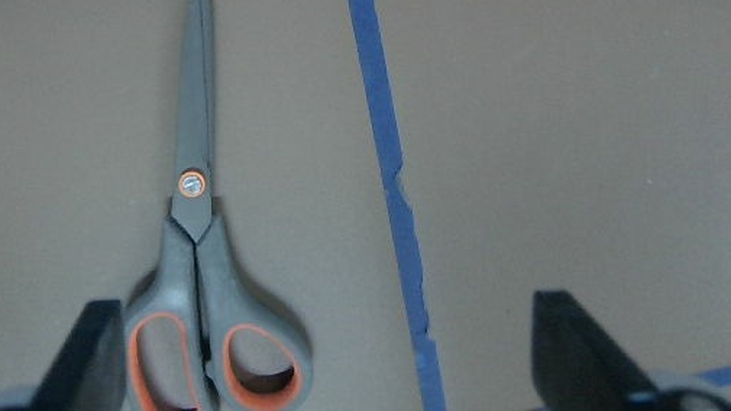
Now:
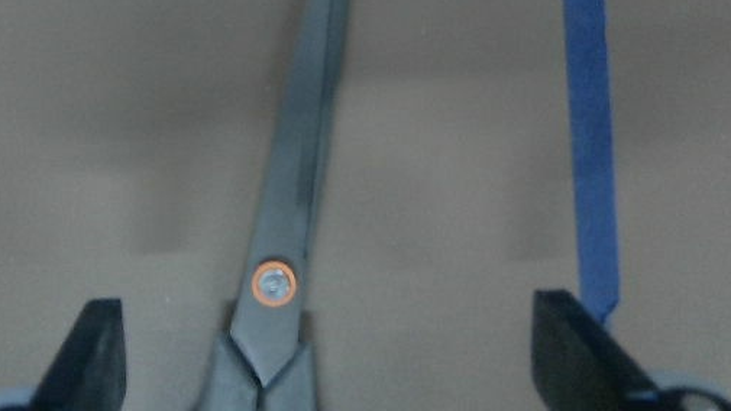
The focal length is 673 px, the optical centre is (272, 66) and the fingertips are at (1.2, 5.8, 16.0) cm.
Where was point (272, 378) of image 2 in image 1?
[200, 237]
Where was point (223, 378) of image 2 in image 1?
[170, 241]
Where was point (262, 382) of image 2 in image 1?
[194, 240]
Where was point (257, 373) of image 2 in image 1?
[191, 235]
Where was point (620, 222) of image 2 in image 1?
[398, 118]
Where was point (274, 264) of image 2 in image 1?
[190, 173]
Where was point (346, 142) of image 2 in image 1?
[225, 95]
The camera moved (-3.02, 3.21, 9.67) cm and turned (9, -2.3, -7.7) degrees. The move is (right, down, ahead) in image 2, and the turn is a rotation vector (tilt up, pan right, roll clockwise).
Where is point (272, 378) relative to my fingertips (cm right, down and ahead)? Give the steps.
Same point in image 1: (200, 237)
Lens distortion: small
Without the rotation = (200, 237) rotated by (-9, 2.3, 7.7) degrees = (193, 344)
Shift in x = 193 − 272 = -79 px
Pixels from centre = 193 − 272 = -79 px
Depth = (focal length × move right − pixels from centre × move ahead) ÷ shift = (673 × (-3.02) − (-79) × 9.67) ÷ (-79) = (-2032.46 − (-763.93)) ÷ (-79) = -1268.53 ÷ (-79) = 16.1 cm
Right of the camera = (x − centre x) × depth ÷ focal length = (272 − 272) × 16.1 ÷ 673 = 0.0 cm
Down from the camera = (y − centre y) × depth ÷ focal length = (378 − 66) × 16.1 ÷ 673 = 7.5 cm
From the fingertips = (right, down, depth) − fingertips = (0.0, 7.5, 16.1) − (1.2, 5.8, 16.0) = (-1.2, 1.7, 0.1) cm
Would closing now pinch that exact spot? maybe
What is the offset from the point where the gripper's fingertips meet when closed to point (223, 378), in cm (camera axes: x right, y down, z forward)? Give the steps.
Same point in image 1: (170, 241)
Lens distortion: small
Without the rotation = (170, 241) rotated by (-9, 2.3, 7.7) degrees = (162, 343)
Shift in x = 162 − 223 = -61 px
Pixels from centre = 162 − 272 = -110 px
Depth = (focal length × move right − pixels from centre × move ahead) ÷ shift = (673 × (-3.02) − (-110) × 9.67) ÷ (-61) = (-2032.46 − (-1063.7)) ÷ (-61) = -968.76 ÷ (-61) = 15.9 cm
Right of the camera = (x − centre x) × depth ÷ focal length = (223 − 272) × 15.9 ÷ 673 = -1.2 cm
Down from the camera = (y − centre y) × depth ÷ focal length = (378 − 66) × 15.9 ÷ 673 = 7.4 cm
From the fingertips = (right, down, depth) − fingertips = (-1.2, 7.4, 15.9) − (1.2, 5.8, 16.0) = (-2.4, 1.6, -0.1) cm
Would closing now pinch that exact spot? maybe
